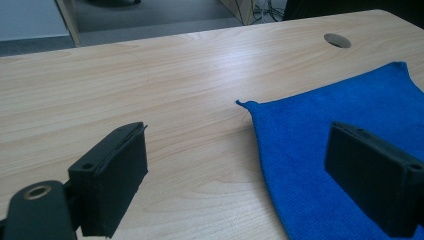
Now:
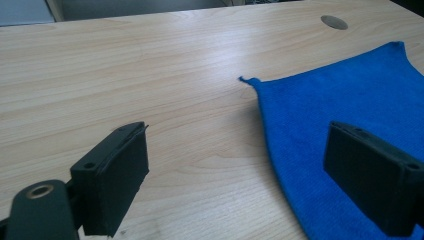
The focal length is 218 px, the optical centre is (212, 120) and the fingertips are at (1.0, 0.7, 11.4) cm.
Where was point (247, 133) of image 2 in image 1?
[247, 158]
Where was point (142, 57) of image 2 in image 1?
[149, 81]
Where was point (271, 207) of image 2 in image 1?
[268, 233]
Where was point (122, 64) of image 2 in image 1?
[130, 89]
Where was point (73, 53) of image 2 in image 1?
[86, 78]
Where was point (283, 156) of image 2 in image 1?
[277, 174]
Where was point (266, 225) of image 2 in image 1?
out of view
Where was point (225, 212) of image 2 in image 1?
[223, 238]
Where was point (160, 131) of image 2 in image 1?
[164, 156]
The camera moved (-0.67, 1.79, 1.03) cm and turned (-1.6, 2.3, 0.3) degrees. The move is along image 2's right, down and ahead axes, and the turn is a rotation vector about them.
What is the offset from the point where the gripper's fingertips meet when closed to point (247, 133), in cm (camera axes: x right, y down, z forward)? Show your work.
Same point in image 1: (247, 158)
Lens distortion: small
With the camera's turn undone = (247, 158) rotated by (1.6, -2.3, -0.3) degrees = (238, 151)
Shift in y = 151 - 133 = 18 px
Pixels from centre = 151 - 120 = 31 px
Depth = (focal length × move down - pixels from centre × move ahead) / shift = (218 × 1.79 - 31 × 1.03) / 18 = (390.22 - 31.93) / 18 = 358.29 / 18 = 19.9 cm
Right of the camera = (x - centre x) × depth / focal length = (247 - 212) × 19.9 / 218 = 3.2 cm
Down from the camera = (y - centre y) × depth / focal length = (133 - 120) × 19.9 / 218 = 1.2 cm
From the fingertips = (right, down, depth) - fingertips = (3.2, 1.2, 19.9) - (1.0, 0.7, 11.4) = (2.2, 0.5, 8.5) cm
Between the fingers? no
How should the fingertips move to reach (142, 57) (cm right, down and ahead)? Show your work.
Same point in image 1: (149, 81)
Lens distortion: small
With the camera's turn undone = (149, 81) rotated by (1.6, -2.3, -0.3) degrees = (139, 75)
Shift in y = 75 - 57 = 18 px
Pixels from centre = 75 - 120 = -45 px
Depth = (focal length × move down - pixels from centre × move ahead) / shift = (218 × 1.79 - (-45) × 1.03) / 18 = (390.22 - (-46.35)) / 18 = 436.57 / 18 = 24.3 cm
Right of the camera = (x - centre x) × depth / focal length = (142 - 212) × 24.3 / 218 = -7.8 cm
Down from the camera = (y - centre y) × depth / focal length = (57 - 120) × 24.3 / 218 = -7.0 cm
From the fingertips = (right, down, depth) - fingertips = (-7.8, -7.0, 24.3) - (1.0, 0.7, 11.4) = (-8.8, -7.7, 12.9) cm
Between the fingers? no
